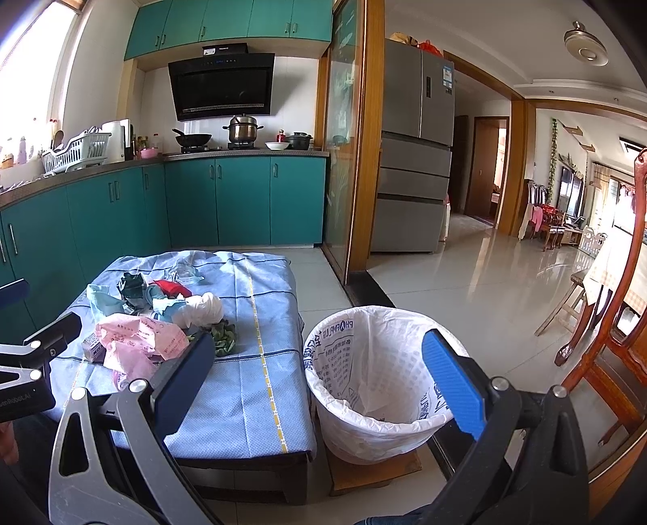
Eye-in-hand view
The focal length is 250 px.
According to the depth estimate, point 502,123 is 315.5 cm from the camera.
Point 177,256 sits 61.4 cm from the camera.
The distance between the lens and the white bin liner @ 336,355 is 46.3 cm.
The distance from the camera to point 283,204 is 190.2 cm.
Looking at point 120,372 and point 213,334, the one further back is point 213,334.
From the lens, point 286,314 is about 43.9 cm away.
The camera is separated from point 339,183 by 162.5 cm.
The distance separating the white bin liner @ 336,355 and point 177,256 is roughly 49.8 cm.
